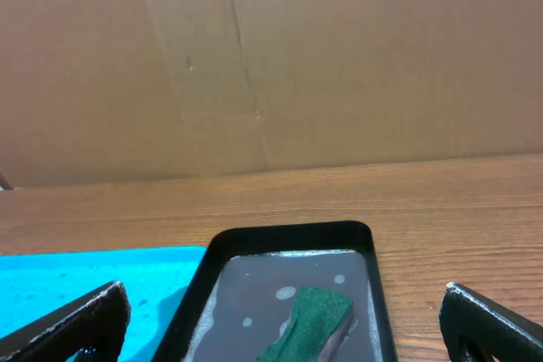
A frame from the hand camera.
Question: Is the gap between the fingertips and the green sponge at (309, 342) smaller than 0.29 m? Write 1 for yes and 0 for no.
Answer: 1

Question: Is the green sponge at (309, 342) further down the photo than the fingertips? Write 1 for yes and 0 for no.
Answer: 1

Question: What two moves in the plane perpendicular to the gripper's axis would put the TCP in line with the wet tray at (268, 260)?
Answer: 1.8 cm to the left, 18.4 cm down

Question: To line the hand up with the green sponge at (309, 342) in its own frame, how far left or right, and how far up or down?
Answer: 2.2 cm to the right, 17.2 cm down

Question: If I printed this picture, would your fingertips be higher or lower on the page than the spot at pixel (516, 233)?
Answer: lower

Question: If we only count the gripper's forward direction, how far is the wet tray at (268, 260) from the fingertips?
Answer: 24.9 cm

